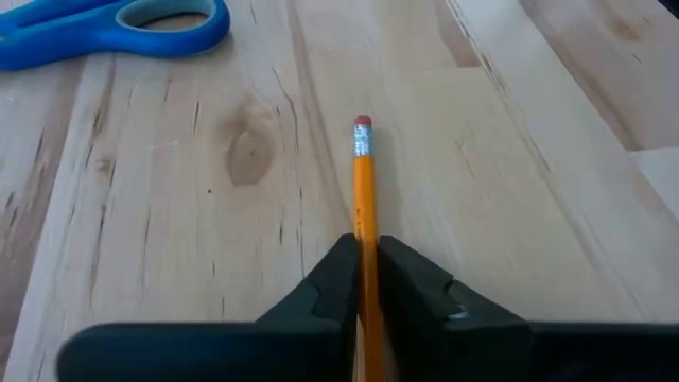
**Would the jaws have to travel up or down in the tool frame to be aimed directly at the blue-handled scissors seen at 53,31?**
up

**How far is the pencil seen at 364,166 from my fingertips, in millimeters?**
29 millimeters

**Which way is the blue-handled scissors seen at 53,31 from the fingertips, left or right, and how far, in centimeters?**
left: 10.9 centimeters

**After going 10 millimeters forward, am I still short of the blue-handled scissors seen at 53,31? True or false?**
true

